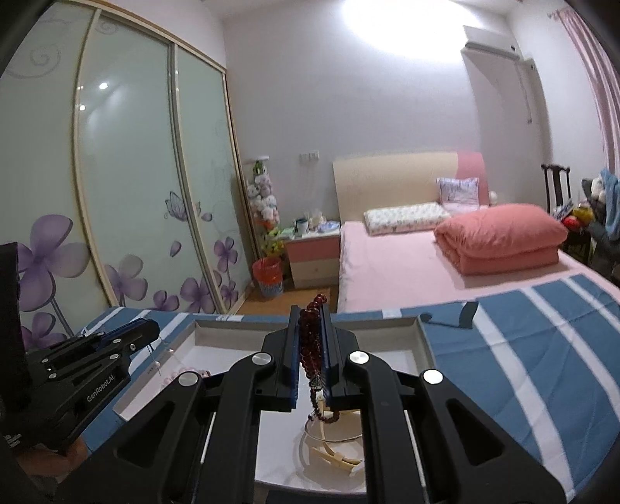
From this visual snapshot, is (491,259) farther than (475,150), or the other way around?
(475,150)

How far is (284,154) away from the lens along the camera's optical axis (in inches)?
80.51

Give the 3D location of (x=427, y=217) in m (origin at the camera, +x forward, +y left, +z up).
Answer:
(1.566, -0.849, 0.247)

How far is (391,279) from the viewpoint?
3.446 feet

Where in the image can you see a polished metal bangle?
(333, 438)

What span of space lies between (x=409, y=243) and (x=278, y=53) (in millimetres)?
2113

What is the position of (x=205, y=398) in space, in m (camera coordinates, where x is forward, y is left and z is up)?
(0.062, 0.034, -0.048)

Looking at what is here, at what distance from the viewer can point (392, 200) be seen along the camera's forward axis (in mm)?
1954

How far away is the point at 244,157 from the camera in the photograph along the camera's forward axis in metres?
2.102

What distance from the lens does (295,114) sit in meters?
1.912

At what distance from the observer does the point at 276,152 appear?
6.716 ft

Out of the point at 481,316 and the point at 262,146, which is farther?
the point at 262,146

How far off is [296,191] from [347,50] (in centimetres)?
149.9

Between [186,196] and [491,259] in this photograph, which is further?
[186,196]

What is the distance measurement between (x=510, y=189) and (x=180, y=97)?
303.2 centimetres

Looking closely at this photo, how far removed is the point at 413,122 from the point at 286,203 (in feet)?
4.591

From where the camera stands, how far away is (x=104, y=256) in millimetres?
757

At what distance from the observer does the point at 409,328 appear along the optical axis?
10.46 inches
